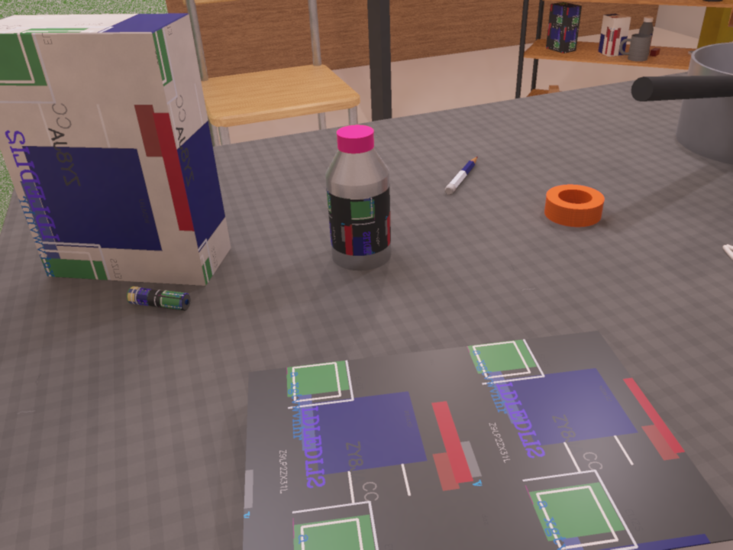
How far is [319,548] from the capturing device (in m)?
0.306

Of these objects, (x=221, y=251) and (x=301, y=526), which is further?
(x=221, y=251)

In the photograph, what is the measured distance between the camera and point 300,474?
0.343 m

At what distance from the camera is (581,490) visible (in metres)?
0.328

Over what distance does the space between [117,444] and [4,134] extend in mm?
267

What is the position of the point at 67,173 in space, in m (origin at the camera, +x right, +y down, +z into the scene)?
(-0.237, -0.080, 0.508)

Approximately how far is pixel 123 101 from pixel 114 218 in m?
0.103

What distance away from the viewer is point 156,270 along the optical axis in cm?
54.7

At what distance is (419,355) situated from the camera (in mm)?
422

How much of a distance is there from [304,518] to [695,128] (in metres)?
0.648

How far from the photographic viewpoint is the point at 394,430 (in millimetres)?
367

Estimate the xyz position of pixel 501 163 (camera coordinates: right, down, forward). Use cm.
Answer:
(15.6, -12.9, 74.1)

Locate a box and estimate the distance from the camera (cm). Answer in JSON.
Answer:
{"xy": [111, 147], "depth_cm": 48.9}

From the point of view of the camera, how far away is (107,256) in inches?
21.55

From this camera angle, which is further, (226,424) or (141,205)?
(141,205)

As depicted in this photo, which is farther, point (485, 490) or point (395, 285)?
point (395, 285)

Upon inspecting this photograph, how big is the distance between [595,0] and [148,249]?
2.099 m

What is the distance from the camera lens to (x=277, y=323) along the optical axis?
0.499 metres
